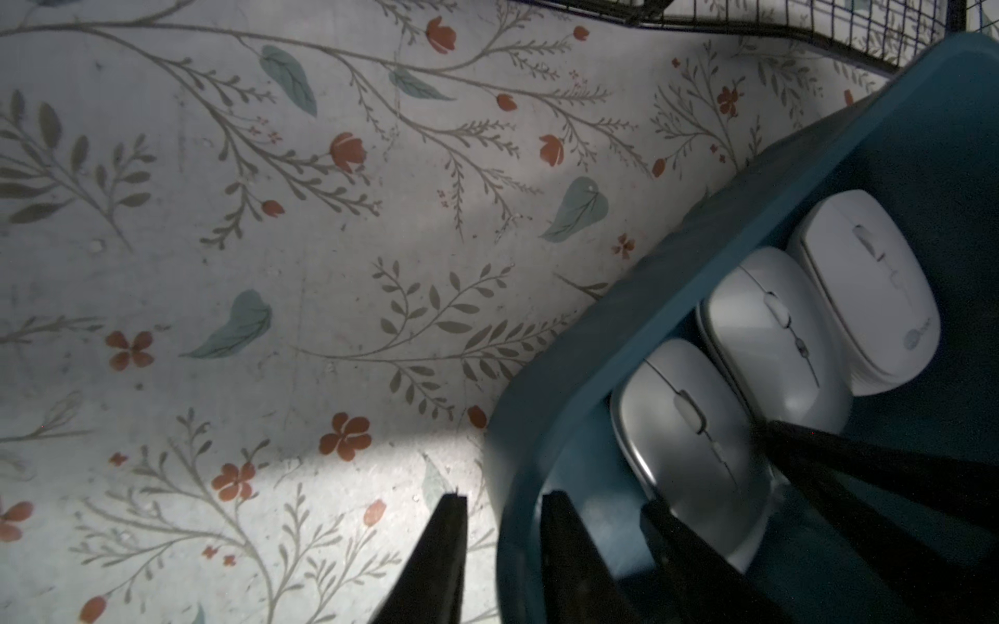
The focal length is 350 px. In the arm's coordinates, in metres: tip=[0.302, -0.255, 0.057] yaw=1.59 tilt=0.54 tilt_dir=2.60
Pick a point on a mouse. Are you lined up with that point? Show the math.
Mouse: at (765, 323)
Going straight down, the gripper lands at: (464, 447)
Error right in the picture ≈ 0.118 m
Error up in the picture ≈ 0.044 m
Picture right, in the arm's axes = (cos(yaw), sin(yaw)) = (cos(1.59), sin(1.59)) = (-0.019, 1.000)
Picture up, in the arm's axes = (-sin(yaw), cos(yaw)) = (-1.000, -0.019)
Move = error right × picture right + error up × picture up = 0.118 × (-0.019, 1.000) + 0.044 × (-1.000, -0.019) = (-0.046, 0.117) m
Goal = tip + move = (0.302, -0.255) + (-0.046, 0.117) = (0.256, -0.138) m
Length of the move = √((-0.046)² + 0.117²) = 0.126 m
Lined up (within 0.02 m)? 0.126 ≥ 0.02, so no
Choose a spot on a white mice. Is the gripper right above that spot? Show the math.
White mice: at (848, 243)
Going straight down, the gripper lands at: (464, 447)
Error right in the picture ≈ 0.164 m
Error up in the picture ≈ 0.076 m
Picture right, in the arm's axes = (cos(yaw), sin(yaw)) = (cos(1.59), sin(1.59)) = (-0.019, 1.000)
Picture up, in the arm's axes = (-sin(yaw), cos(yaw)) = (-1.000, -0.019)
Move = error right × picture right + error up × picture up = 0.164 × (-0.019, 1.000) + 0.076 × (-1.000, -0.019) = (-0.079, 0.163) m
Goal = tip + move = (0.302, -0.255) + (-0.079, 0.163) = (0.223, -0.092) m
Length of the move = √((-0.079)² + 0.163²) = 0.181 m
Lined up (within 0.02 m)? 0.181 ≥ 0.02, so no
